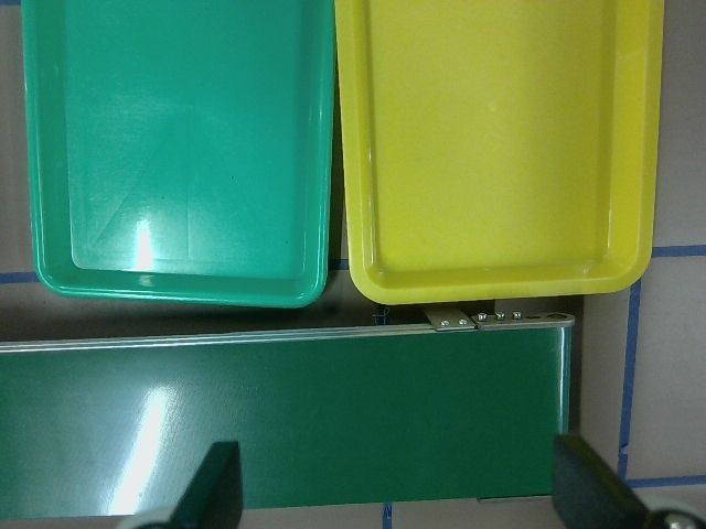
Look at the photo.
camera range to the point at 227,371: 41.4 centimeters.
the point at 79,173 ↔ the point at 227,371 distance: 22.0 centimeters.
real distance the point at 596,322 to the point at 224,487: 44.3 centimeters.
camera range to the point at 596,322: 48.7 centimeters.
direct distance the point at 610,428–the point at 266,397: 34.2 centimeters.
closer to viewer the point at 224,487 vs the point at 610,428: The point at 224,487.
